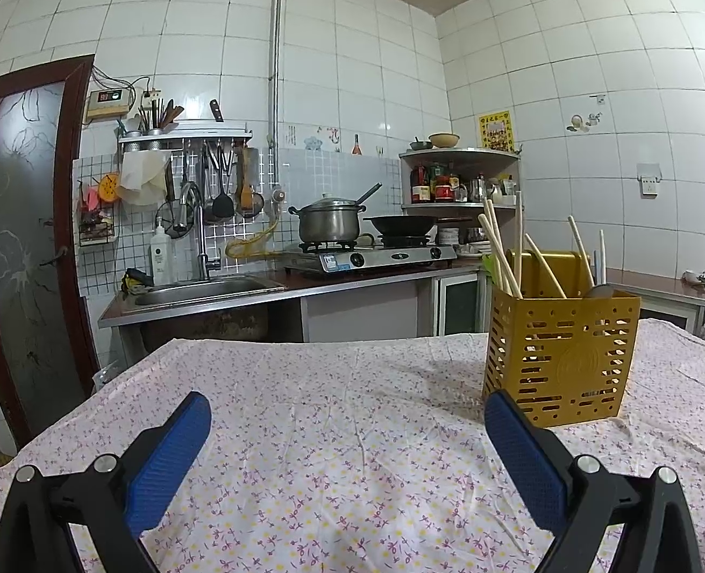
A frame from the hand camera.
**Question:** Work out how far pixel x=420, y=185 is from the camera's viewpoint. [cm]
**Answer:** About 190.8 cm.

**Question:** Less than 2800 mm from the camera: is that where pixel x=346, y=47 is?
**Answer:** yes

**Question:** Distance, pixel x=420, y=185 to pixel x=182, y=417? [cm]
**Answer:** Close to 199.0 cm.

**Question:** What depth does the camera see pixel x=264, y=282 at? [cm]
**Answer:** 114.7 cm, roughly.

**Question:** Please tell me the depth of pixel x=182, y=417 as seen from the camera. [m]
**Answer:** The camera is 0.082 m from pixel x=182, y=417.

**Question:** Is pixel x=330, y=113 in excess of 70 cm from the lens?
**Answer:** yes

